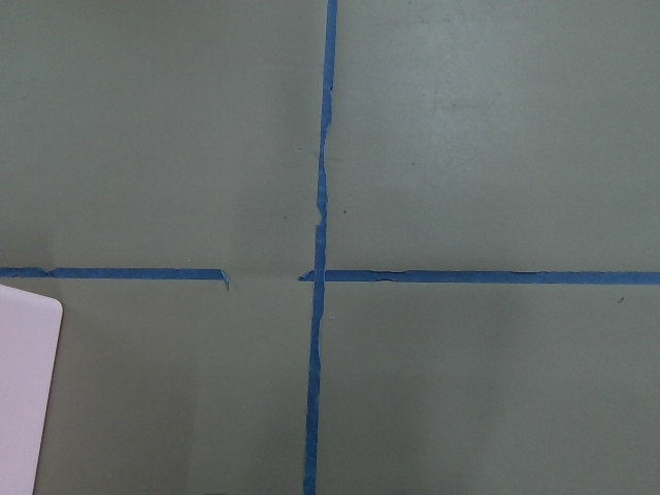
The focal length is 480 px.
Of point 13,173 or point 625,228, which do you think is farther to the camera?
point 13,173

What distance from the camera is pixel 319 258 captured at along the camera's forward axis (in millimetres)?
418

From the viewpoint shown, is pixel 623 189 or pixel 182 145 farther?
pixel 182 145

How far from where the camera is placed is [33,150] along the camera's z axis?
1.598 ft

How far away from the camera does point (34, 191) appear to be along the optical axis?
0.476 m

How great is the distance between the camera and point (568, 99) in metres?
0.416

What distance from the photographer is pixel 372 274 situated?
0.408 meters

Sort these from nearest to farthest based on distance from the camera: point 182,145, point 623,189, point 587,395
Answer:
1. point 587,395
2. point 623,189
3. point 182,145

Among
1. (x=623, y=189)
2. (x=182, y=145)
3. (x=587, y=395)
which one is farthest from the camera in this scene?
(x=182, y=145)

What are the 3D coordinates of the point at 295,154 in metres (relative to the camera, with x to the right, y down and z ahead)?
(-0.033, -0.085, 0.443)

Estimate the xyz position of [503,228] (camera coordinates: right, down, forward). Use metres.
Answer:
(0.145, -0.015, 0.400)

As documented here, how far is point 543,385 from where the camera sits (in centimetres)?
37.0

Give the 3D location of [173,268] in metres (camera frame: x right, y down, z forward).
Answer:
(-0.144, 0.021, 0.437)

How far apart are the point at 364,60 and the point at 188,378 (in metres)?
0.333

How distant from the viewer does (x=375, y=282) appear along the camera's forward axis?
40.7 cm

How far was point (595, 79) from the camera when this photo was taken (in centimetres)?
41.6

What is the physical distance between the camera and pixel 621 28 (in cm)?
42.2

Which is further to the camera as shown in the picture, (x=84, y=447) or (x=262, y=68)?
(x=262, y=68)

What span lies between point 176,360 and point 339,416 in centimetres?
15.0

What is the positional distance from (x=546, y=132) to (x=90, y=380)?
0.457 meters

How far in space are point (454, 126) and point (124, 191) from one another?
317 millimetres

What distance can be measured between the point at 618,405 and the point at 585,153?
0.205 meters

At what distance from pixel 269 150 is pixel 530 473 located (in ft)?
1.135
